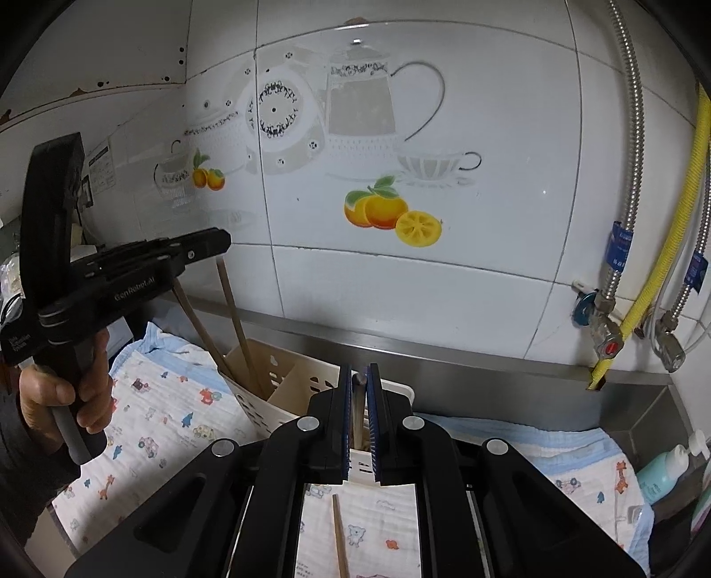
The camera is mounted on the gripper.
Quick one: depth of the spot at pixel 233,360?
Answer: Somewhere near 278 mm.
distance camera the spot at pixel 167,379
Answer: It's 413 mm away.
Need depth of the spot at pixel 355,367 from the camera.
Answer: Looks like 353 mm.
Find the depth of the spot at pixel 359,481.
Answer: Its depth is about 273 mm.
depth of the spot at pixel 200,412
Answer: That's 362 mm.
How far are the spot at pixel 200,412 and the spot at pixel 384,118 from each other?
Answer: Around 467 mm, point to point.
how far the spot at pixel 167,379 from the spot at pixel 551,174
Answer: Close to 640 mm.
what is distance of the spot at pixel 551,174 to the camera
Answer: 184 mm, roughly.
